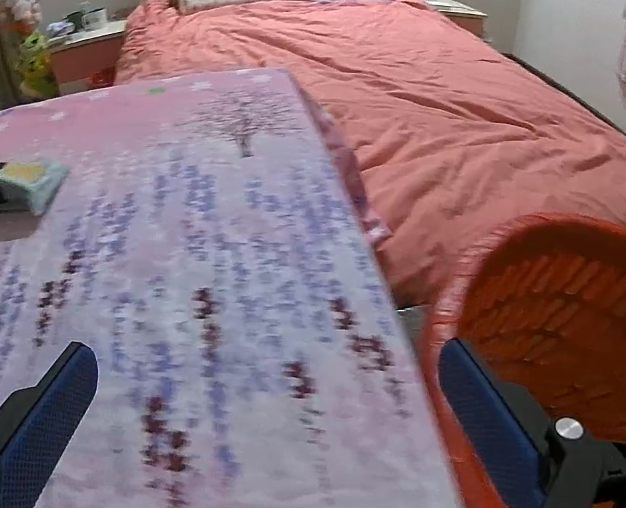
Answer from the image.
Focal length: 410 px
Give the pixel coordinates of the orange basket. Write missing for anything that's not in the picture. (604,327)
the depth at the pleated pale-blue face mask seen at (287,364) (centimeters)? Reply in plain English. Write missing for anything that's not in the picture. missing
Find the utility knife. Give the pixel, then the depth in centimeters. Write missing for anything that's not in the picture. missing
